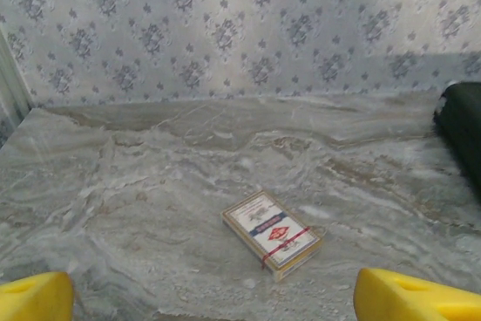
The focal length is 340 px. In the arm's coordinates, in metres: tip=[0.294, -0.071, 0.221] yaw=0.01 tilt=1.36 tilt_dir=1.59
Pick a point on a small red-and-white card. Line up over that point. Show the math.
Small red-and-white card: pixel (272, 234)
Where the gripper would land: below the picture
Offset right in the picture ≈ 0.053 m
Offset up in the picture ≈ 0.169 m
Picture right, in the arm's axes = (cos(yaw), sin(yaw)) = (cos(0.01), sin(0.01)) = (1.000, 0.010)
Picture up, in the arm's axes = (-sin(yaw), cos(yaw)) = (-0.010, 1.000)
Move = offset right × picture right + offset up × picture up = 0.053 × (1.000, 0.010) + 0.169 × (-0.010, 1.000) = (0.051, 0.170) m
Goal = tip + move = (0.294, -0.071) + (0.051, 0.170) = (0.345, 0.099) m
Distance to move = √(0.051² + 0.170²) = 0.177 m
Already lined up (within 0.02 m)? 0.177 ≥ 0.02, so no
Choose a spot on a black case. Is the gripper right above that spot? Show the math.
Black case: pixel (464, 121)
Where the gripper would land: below the picture
Offset right in the picture ≈ 0.293 m
Offset up in the picture ≈ 0.293 m
Picture right, in the arm's axes = (cos(yaw), sin(yaw)) = (cos(0.01), sin(0.01)) = (1.000, 0.010)
Picture up, in the arm's axes = (-sin(yaw), cos(yaw)) = (-0.010, 1.000)
Move = offset right × picture right + offset up × picture up = 0.293 × (1.000, 0.010) + 0.293 × (-0.010, 1.000) = (0.290, 0.296) m
Goal = tip + move = (0.294, -0.071) + (0.290, 0.296) = (0.584, 0.225) m
Distance to move = √(0.290² + 0.296²) = 0.414 m
Lined up (within 0.02 m)? 0.414 ≥ 0.02, so no
